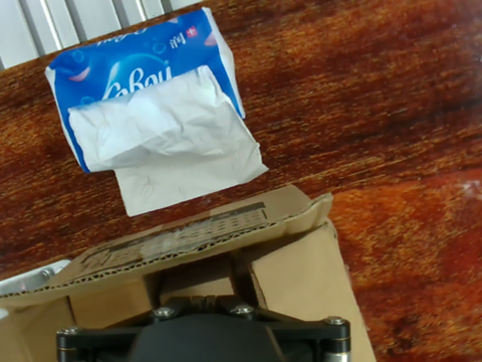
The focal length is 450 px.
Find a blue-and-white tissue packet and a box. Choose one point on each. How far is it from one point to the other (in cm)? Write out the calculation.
Blue-and-white tissue packet: at (146, 89), depth ≈ 36.0 cm
Box: at (286, 259), depth ≈ 26.6 cm
Gap across the image ≈ 15.3 cm
Depth gap = 36.0 - 26.6 = 9.4 cm
Total distance = √(gap across the image² + depth gap²) = √(15.3² + 9.4²) = 18.0 cm
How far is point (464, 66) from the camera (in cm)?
40.0
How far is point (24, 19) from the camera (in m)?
0.410
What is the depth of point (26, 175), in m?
0.425
